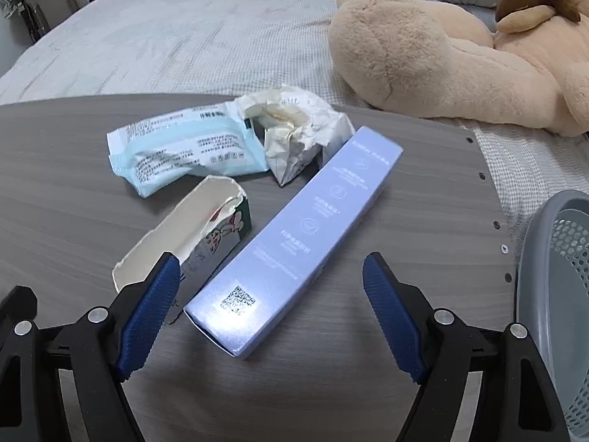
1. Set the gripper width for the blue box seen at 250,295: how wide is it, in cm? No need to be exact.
About 3 cm
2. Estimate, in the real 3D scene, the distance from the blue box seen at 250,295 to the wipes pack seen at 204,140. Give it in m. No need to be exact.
About 0.11 m
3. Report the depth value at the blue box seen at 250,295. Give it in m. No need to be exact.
About 0.11 m
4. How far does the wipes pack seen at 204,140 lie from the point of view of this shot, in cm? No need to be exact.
About 19 cm
